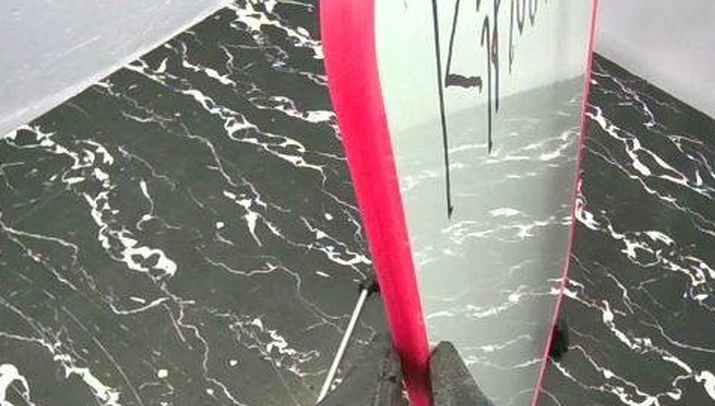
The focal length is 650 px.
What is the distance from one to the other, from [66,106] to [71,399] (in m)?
0.28

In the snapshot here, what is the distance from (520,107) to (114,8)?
0.54 metres

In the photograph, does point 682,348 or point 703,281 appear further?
point 703,281

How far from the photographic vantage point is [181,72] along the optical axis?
0.66 metres

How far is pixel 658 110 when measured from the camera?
0.72 m

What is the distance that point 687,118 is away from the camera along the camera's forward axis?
0.72m

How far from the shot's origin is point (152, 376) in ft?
1.51

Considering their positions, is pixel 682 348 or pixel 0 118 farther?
pixel 0 118

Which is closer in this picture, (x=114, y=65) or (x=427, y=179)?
(x=427, y=179)

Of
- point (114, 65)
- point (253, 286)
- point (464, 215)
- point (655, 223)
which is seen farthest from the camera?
point (114, 65)

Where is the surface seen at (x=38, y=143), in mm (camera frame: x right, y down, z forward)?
(-267, -48, 583)

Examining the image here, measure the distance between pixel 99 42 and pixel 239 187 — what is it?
19.1 centimetres

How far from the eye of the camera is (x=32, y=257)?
512mm

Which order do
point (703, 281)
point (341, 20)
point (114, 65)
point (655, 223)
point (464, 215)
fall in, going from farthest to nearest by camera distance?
1. point (114, 65)
2. point (655, 223)
3. point (703, 281)
4. point (464, 215)
5. point (341, 20)

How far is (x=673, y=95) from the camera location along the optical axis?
0.74m

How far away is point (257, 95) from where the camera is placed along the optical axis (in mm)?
652

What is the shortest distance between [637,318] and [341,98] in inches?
20.57

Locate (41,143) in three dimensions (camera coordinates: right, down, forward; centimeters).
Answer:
(-26.5, -4.8, 58.4)

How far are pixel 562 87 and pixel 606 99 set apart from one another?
1.753 ft

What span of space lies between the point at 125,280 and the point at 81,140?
15.1 centimetres

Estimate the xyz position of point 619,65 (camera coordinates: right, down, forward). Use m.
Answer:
(0.311, -0.163, 0.759)

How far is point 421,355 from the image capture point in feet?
0.41

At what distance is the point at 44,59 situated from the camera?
59.3 centimetres
